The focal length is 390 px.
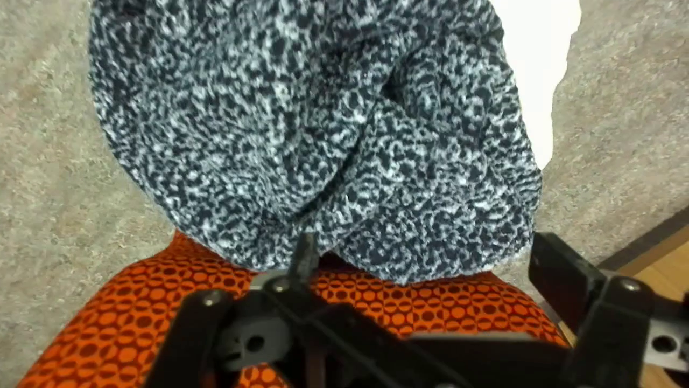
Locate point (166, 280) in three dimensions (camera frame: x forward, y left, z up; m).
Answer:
(0.345, 0.157, -0.075)

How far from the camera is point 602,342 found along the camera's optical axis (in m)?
0.085

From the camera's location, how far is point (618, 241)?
1147 mm

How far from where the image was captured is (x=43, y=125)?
1113mm

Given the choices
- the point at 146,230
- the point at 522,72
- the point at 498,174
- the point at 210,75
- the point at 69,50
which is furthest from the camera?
the point at 146,230

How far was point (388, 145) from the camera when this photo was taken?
0.302 metres

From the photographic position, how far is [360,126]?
318 mm

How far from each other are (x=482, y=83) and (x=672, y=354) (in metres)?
0.243

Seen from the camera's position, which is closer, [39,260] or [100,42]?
[100,42]

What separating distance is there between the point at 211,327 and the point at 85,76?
3.934 feet

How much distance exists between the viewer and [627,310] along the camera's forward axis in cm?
9.6

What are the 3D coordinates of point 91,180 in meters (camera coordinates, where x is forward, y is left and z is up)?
(1.188, 0.765, 0.042)

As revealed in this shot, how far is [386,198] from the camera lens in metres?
0.307

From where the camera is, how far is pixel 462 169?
1.024 feet

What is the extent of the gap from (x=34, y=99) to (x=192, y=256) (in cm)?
103.5

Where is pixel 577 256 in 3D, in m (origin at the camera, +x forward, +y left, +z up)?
(0.131, -0.077, -0.020)

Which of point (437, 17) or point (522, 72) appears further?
point (522, 72)

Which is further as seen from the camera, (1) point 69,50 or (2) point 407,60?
(1) point 69,50

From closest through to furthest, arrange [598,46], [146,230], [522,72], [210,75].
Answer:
[210,75], [522,72], [598,46], [146,230]

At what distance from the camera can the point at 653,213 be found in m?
1.098

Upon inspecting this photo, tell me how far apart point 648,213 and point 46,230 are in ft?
5.953

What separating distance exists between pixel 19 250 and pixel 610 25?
71.65 inches

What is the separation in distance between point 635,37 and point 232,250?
3.309ft
